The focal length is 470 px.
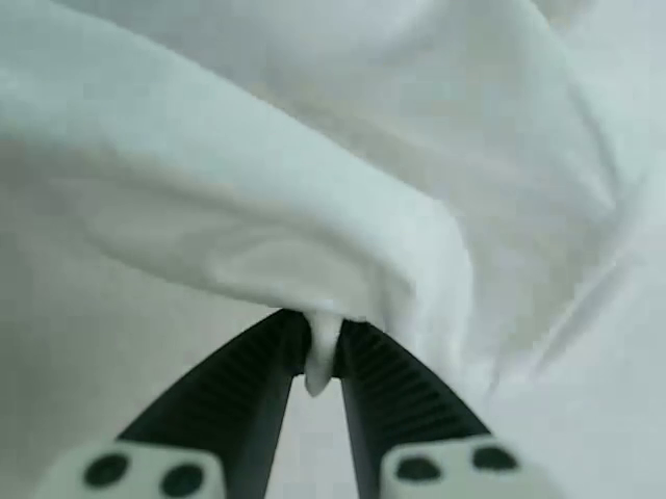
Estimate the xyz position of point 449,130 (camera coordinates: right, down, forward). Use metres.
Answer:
(0.037, -0.042, 0.166)

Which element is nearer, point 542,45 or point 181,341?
point 542,45

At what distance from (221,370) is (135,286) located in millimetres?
99

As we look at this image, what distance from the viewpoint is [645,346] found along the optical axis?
0.193 m

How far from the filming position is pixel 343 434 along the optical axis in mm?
205

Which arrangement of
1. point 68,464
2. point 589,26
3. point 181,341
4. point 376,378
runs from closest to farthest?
point 68,464, point 376,378, point 589,26, point 181,341

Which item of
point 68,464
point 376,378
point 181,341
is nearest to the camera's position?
point 68,464

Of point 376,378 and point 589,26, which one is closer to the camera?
point 376,378

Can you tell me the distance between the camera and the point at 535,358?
0.636 ft

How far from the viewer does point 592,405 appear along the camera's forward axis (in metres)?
0.202

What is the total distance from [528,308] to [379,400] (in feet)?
0.372

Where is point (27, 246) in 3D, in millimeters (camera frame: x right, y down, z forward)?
(-120, -1, 179)

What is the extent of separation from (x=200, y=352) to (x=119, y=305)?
0.121 ft

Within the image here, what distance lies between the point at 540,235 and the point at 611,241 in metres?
0.026

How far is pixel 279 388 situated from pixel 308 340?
0.022 m

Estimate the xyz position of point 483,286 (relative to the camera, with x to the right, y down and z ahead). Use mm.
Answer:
(54, 14, 183)

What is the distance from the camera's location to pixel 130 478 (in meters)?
0.070

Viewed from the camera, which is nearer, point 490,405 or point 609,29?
point 609,29

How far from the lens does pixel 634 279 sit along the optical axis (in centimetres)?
18.3

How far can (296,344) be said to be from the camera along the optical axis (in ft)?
0.397

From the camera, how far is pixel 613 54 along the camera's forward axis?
15.6cm

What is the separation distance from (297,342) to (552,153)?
0.371ft

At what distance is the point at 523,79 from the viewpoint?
0.158m
